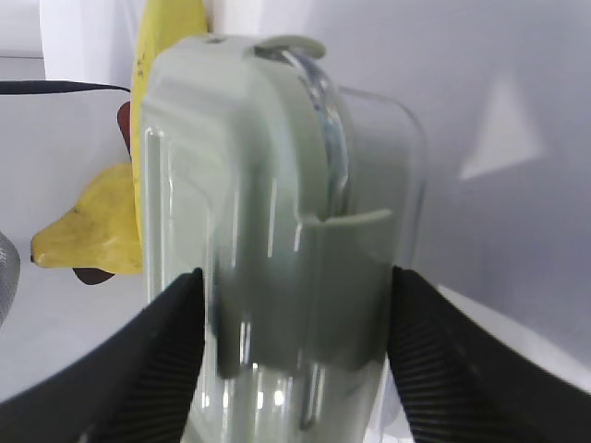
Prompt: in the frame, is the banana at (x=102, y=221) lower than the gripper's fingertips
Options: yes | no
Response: no

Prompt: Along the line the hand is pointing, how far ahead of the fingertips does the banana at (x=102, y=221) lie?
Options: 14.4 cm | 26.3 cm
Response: 14.4 cm

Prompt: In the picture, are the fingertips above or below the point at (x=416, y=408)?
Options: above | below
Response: above

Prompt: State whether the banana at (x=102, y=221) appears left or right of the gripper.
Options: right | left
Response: left

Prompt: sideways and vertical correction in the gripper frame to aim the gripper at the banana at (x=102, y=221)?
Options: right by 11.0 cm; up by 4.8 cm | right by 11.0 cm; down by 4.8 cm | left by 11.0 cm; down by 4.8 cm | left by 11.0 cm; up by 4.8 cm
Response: left by 11.0 cm; down by 4.8 cm

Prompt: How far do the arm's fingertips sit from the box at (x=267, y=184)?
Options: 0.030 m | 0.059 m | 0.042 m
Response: 0.042 m

